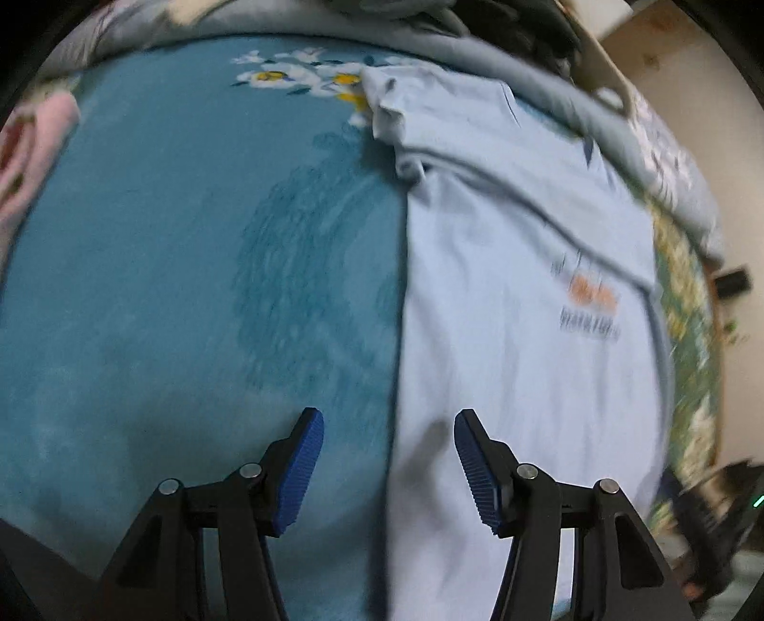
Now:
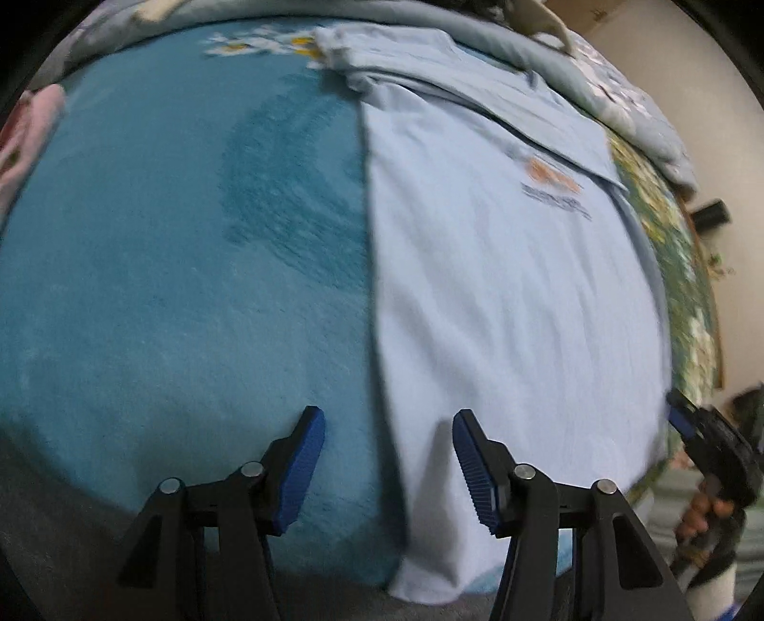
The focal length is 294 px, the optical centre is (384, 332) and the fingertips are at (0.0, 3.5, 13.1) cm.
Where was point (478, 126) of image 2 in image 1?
[528, 231]
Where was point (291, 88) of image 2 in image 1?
[327, 157]
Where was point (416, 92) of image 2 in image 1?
[468, 186]
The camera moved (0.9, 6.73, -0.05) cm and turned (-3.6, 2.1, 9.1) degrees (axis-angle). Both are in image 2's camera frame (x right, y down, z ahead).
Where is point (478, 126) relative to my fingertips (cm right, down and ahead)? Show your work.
In image 1: (528, 231)
Lens distortion: too large to triangulate
Depth by eye: about 18.8 cm
Right of the camera: about 7.7 cm
Down from the camera: about -17.0 cm
Offset = (right, down, depth) - fingertips = (7.7, -17.0, 18.8) - (0.0, 3.5, 13.1) = (7.7, -20.5, 5.7) cm
Would closing now pinch that exact spot? no
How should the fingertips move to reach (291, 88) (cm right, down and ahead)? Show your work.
In image 1: (327, 157)
Lens distortion: too large to triangulate
Depth by eye: about 15.1 cm
Right of the camera: about -6.8 cm
Down from the camera: about -17.9 cm
Offset = (right, down, depth) - fingertips = (-6.8, -17.9, 15.1) - (0.0, 3.5, 13.1) = (-6.8, -21.4, 2.0) cm
Would closing now pinch that exact spot? no
